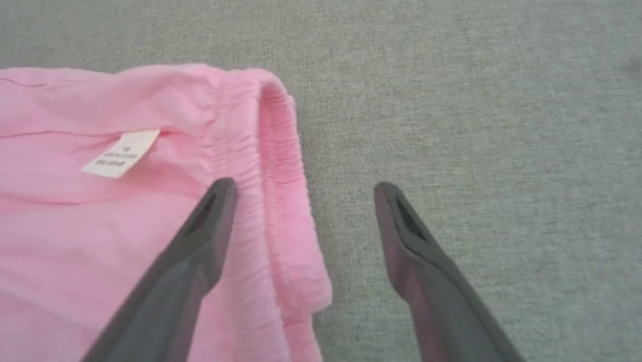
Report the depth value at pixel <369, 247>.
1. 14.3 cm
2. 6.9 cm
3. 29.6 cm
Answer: 1
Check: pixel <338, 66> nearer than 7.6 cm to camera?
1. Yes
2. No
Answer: 2
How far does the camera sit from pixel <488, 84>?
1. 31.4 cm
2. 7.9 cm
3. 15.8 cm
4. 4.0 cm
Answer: 3
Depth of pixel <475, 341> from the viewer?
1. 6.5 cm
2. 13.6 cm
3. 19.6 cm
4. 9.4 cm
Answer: 1
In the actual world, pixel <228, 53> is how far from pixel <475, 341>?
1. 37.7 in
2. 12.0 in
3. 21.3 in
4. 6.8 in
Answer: 4
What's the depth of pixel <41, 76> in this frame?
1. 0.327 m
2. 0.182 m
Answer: 2
